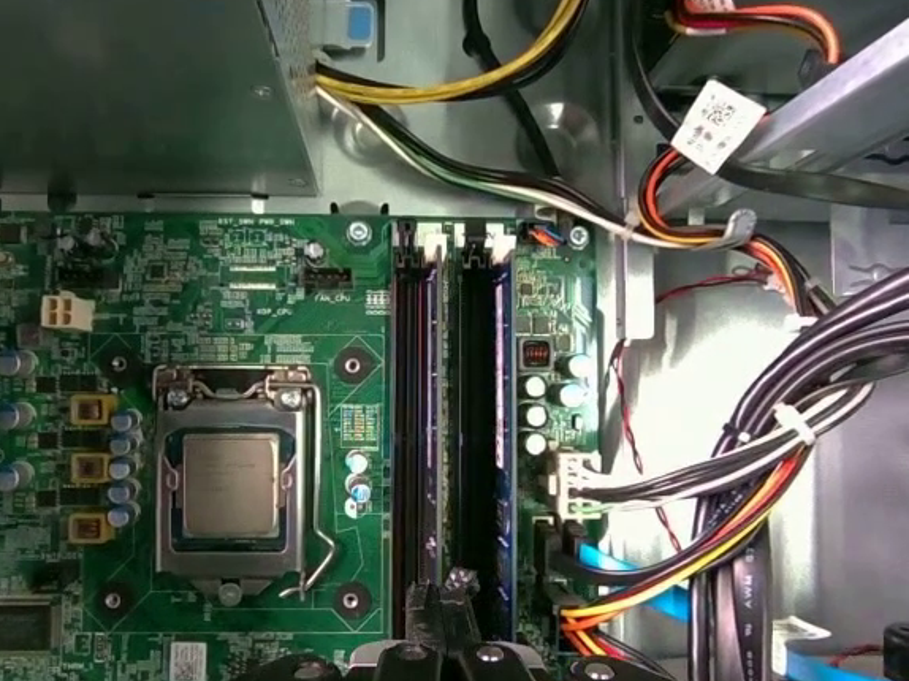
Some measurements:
Q: Quick check: the CPU socket located at <238, 471> wider than 1.5 inches? Write 1 for yes and 0 for no.
A: 1
Q: How far off is the CPU socket located at <238, 471> from whoever took this picture in inches? Roughly is fine. Just the number.
A: 8
